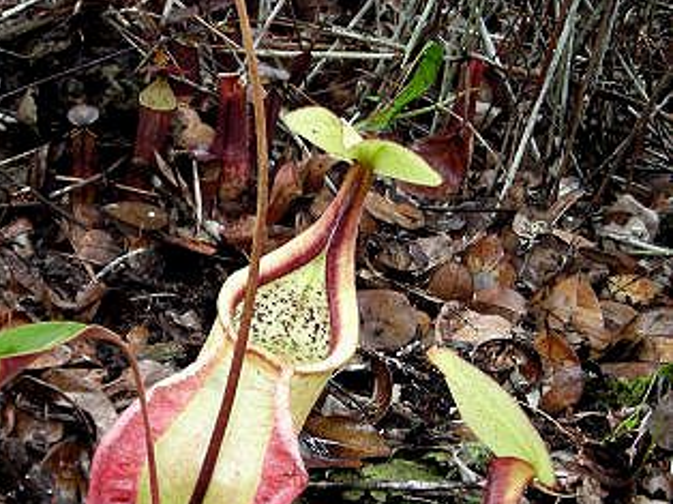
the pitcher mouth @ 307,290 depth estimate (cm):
74.9
